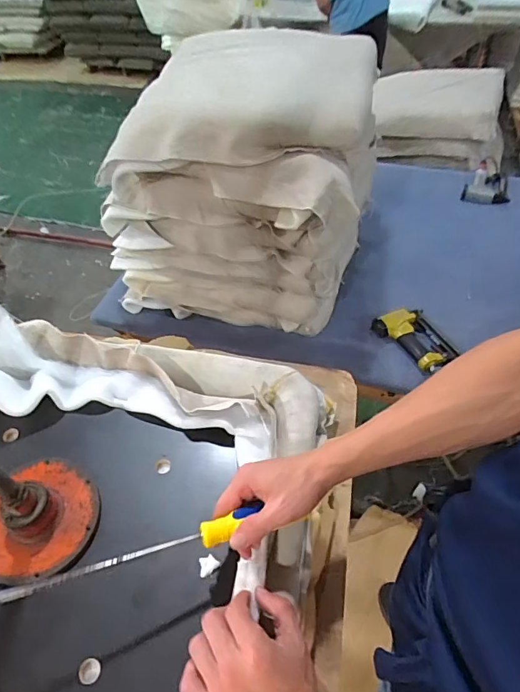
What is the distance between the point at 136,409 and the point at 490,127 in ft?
6.436

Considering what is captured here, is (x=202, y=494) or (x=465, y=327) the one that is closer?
(x=202, y=494)

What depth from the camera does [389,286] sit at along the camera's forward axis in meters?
1.280

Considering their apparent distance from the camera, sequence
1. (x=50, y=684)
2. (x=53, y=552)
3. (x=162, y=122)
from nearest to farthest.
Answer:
(x=50, y=684) < (x=53, y=552) < (x=162, y=122)

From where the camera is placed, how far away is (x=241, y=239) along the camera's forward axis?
0.985m

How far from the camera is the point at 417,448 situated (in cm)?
43.5

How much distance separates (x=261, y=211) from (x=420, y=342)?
20.07 inches

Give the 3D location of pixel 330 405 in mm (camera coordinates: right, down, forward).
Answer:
(100, 85, 655)

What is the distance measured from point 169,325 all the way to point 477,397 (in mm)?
922

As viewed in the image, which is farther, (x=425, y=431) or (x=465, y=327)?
(x=465, y=327)

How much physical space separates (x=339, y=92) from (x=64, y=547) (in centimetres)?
105.3

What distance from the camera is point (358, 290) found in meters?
1.237

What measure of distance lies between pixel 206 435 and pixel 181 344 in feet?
2.264

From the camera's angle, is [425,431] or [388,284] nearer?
[425,431]

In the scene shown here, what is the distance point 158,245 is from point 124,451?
1.944 ft

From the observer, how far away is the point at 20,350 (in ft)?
1.997

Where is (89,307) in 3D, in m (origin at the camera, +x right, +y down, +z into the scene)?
(-0.907, -0.206, 2.350)

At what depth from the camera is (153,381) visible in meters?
0.632

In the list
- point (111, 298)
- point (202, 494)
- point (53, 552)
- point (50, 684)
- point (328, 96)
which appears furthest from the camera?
point (111, 298)

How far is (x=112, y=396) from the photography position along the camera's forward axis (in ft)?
2.065

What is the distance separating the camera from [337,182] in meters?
0.863

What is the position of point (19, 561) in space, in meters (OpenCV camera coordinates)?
(-0.266, 0.238, 0.484)

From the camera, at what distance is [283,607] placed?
409 mm
